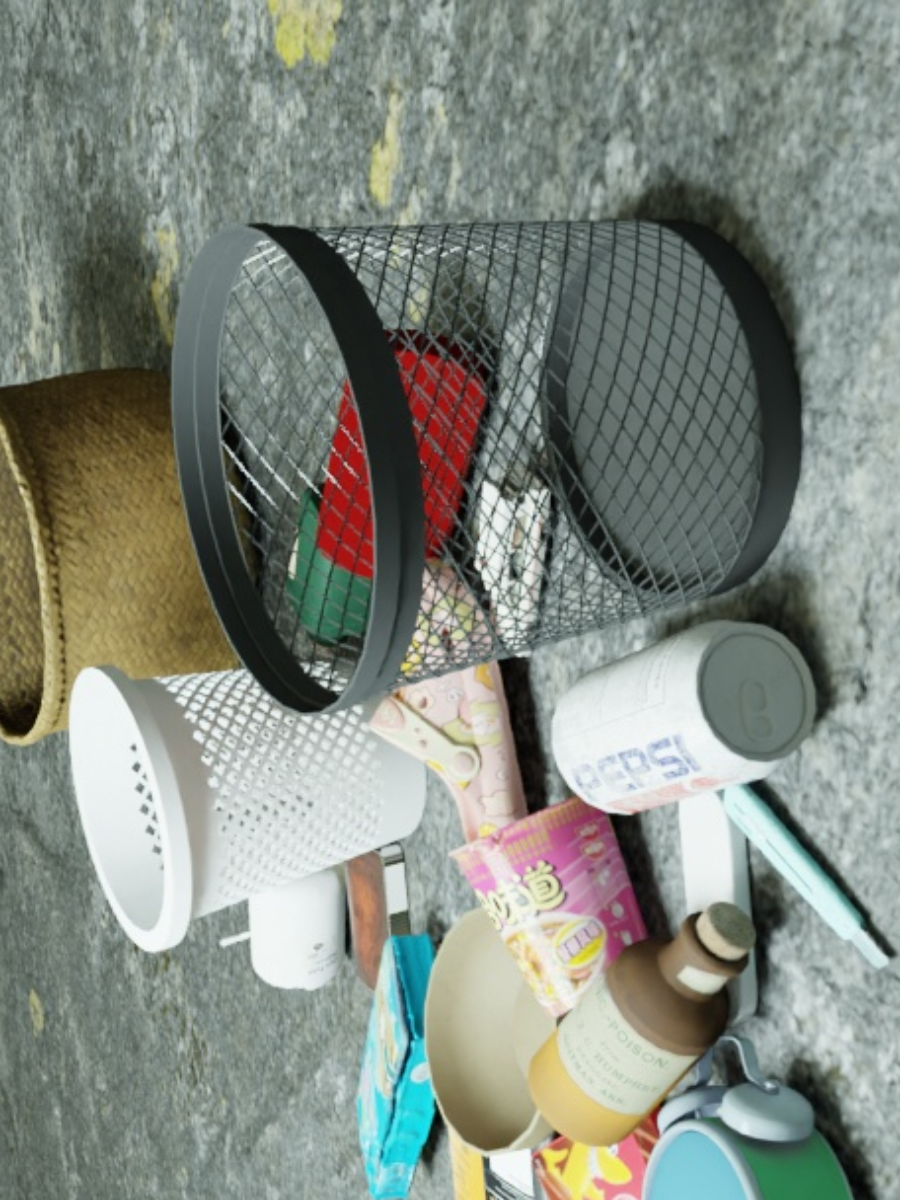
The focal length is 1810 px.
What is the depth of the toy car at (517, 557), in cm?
104.8
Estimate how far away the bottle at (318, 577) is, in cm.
123.3
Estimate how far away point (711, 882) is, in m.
0.948
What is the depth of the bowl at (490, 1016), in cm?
112.2
